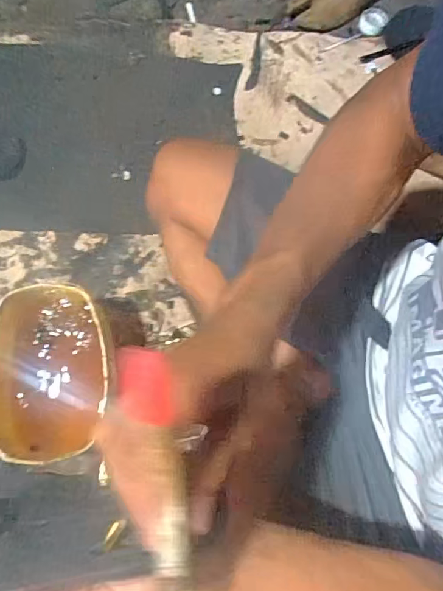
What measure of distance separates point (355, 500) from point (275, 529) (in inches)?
6.54

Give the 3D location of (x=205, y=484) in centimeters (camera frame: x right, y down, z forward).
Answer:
(-0.9, 10.4, 26.1)

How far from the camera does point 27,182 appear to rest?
667mm

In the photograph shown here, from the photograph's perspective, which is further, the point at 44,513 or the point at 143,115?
the point at 143,115

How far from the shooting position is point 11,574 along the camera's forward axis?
277mm

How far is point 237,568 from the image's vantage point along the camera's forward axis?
1.010ft

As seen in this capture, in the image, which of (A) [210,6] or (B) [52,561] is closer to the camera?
(B) [52,561]

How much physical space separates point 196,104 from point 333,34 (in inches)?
10.26

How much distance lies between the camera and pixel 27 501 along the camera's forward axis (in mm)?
317

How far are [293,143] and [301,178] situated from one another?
381mm

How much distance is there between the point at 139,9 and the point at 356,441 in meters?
0.738

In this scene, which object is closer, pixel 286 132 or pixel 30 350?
pixel 30 350

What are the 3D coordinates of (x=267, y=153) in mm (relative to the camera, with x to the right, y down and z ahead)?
(68, -214, 691)

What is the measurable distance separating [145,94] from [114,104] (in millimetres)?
49

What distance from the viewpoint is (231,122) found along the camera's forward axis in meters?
0.701

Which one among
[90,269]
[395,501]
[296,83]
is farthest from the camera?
[296,83]

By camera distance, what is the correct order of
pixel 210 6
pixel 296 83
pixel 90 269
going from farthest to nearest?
pixel 210 6, pixel 296 83, pixel 90 269

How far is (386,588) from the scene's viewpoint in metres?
0.319

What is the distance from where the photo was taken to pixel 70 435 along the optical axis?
555 mm

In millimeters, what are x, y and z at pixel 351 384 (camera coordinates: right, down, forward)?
(143, 97, 519)

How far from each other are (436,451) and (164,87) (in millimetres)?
602

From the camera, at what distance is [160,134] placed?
0.692 m

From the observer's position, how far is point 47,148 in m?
0.667
